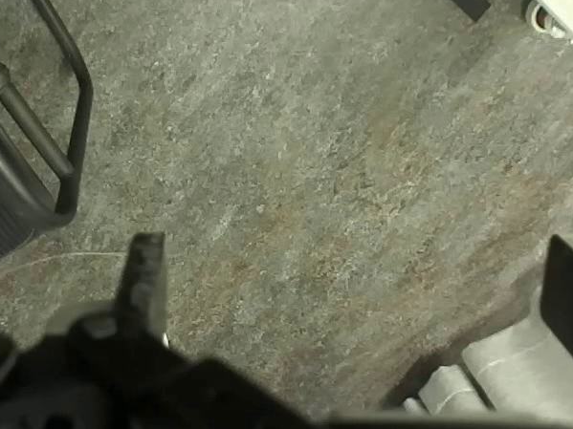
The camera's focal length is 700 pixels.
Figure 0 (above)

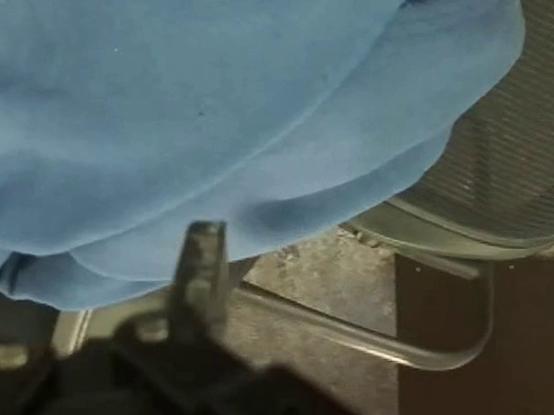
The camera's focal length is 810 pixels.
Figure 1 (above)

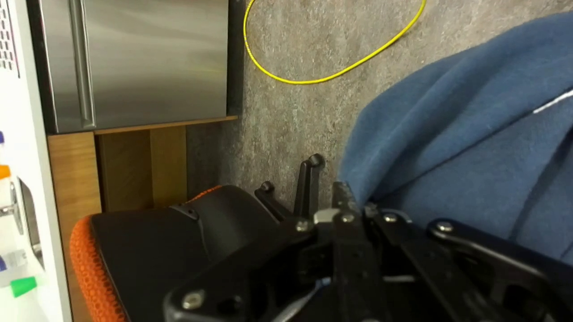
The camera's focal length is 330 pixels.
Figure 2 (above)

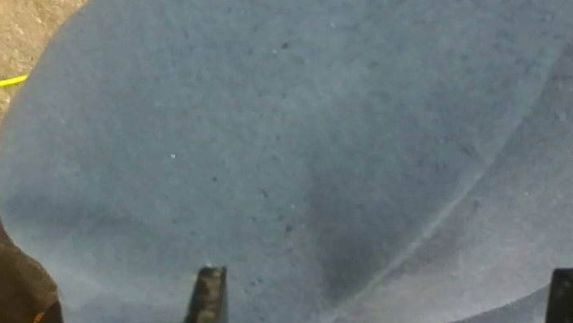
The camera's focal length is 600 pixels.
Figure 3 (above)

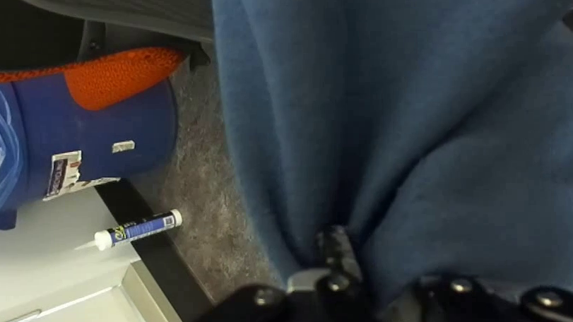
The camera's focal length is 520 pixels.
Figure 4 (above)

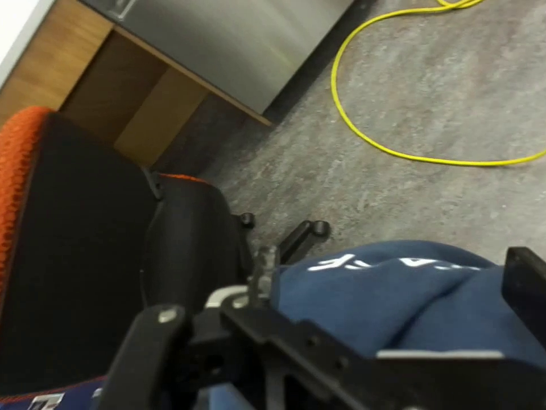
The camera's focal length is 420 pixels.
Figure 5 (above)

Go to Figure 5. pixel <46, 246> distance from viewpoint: 0.67 metres.
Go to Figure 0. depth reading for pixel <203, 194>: 1.60 metres.
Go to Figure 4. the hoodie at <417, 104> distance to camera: 0.15 metres.
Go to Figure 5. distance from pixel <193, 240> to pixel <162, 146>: 1.07 metres.
